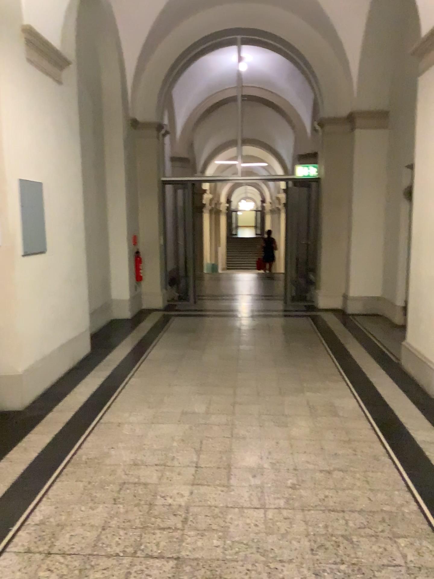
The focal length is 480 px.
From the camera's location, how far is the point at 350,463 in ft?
9.65

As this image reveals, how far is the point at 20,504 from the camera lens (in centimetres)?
254

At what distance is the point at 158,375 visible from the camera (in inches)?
181

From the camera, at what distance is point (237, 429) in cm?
344

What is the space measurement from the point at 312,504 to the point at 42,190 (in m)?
3.28

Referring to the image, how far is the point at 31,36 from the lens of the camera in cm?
397

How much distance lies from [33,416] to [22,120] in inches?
91.4

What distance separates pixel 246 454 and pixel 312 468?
1.39ft

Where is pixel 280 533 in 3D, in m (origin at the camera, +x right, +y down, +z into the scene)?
(0.31, 1.21, 2.31)

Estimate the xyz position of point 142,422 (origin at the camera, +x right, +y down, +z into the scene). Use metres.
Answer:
(-0.55, 1.04, 3.55)

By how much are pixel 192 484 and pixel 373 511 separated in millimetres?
985

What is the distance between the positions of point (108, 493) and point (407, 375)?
3004mm

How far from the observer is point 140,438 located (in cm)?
330

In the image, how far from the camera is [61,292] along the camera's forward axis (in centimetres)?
466

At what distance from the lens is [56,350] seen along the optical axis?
4.53 metres

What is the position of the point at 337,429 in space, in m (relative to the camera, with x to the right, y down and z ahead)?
(0.86, 1.04, 3.40)

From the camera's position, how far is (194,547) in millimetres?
2211

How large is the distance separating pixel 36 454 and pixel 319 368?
277cm
